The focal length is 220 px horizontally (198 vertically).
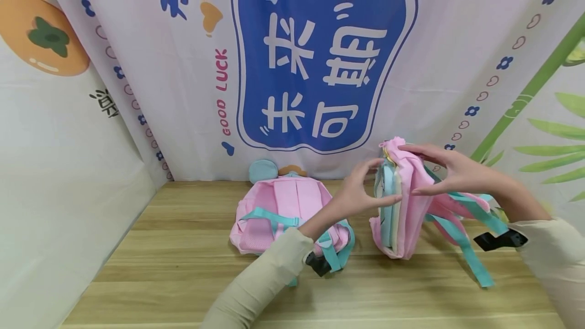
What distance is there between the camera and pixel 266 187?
0.66 meters

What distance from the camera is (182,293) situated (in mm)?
453

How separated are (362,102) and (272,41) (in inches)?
10.99

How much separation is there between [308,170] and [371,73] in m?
0.38

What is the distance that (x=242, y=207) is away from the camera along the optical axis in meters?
0.60

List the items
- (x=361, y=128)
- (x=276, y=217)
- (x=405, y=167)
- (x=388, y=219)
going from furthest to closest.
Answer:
(x=361, y=128), (x=276, y=217), (x=388, y=219), (x=405, y=167)

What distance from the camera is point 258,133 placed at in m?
0.63

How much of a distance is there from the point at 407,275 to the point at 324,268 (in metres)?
0.25

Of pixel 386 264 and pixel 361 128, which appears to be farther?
pixel 361 128

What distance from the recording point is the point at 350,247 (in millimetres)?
514

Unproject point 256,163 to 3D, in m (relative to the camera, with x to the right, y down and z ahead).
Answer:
(-0.137, -0.007, 0.697)

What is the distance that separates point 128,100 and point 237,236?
1.567 ft

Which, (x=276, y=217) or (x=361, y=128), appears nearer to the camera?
(x=276, y=217)

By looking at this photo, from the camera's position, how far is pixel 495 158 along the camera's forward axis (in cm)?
63.6

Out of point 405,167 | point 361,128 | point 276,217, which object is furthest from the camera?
point 361,128

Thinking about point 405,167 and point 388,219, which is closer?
point 405,167

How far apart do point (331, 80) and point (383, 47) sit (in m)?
0.14

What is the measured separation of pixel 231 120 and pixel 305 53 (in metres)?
0.27

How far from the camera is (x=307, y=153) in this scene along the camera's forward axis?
0.71m

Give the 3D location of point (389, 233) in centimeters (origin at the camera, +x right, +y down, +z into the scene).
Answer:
(18.8, 15.8, 45.8)

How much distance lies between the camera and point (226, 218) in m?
0.61

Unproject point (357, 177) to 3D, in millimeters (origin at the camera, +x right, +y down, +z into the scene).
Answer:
(105, 25, 397)

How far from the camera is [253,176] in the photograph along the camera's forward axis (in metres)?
0.70
